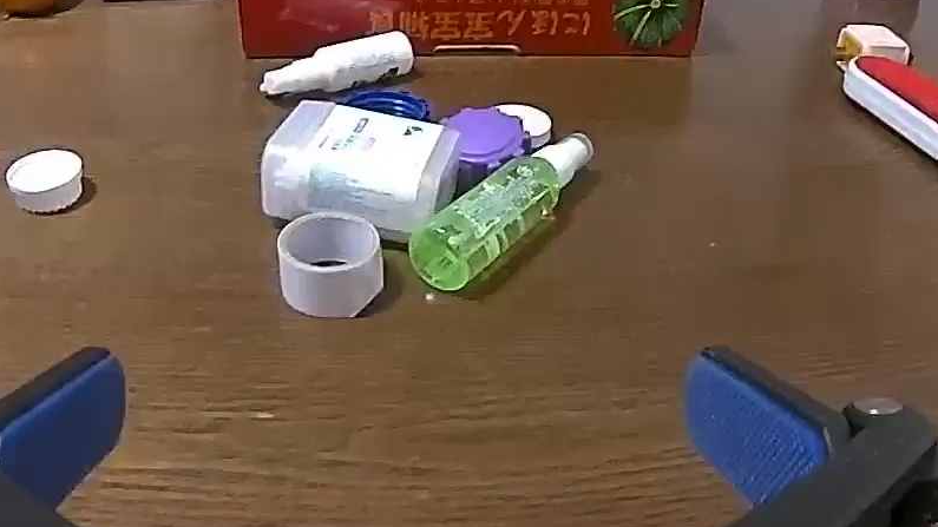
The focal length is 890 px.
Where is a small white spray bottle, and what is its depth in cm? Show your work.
Position in the image: (340, 66)
Opposite edges: (261, 87), (412, 49)
Span in pixels = √((412 - 261)² + (87 - 49)²) = 156 px
Actual span ≈ 10.2 cm
Depth = focal length · actual span / span in pixels = 890 · 10.2 / 156 = 58.2 cm
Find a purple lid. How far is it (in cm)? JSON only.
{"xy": [484, 137], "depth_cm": 46.9}
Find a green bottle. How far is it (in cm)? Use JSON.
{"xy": [496, 216], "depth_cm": 39.7}
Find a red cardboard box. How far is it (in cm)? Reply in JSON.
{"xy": [472, 7], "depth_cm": 60.1}
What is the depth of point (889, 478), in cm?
7.4
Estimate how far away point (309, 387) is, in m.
0.335
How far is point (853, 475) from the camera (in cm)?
7.6
